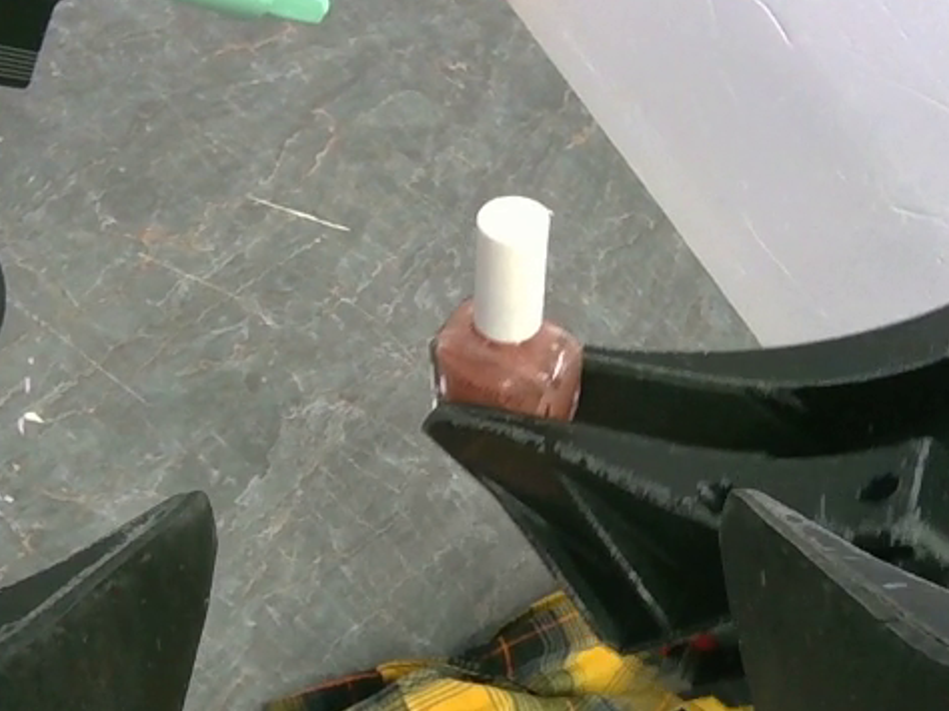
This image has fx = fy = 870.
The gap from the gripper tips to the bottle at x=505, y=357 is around 65 millimetres.
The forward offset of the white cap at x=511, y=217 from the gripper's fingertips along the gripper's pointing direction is 69 millimetres.
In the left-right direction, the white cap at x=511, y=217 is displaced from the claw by 9 millimetres right.
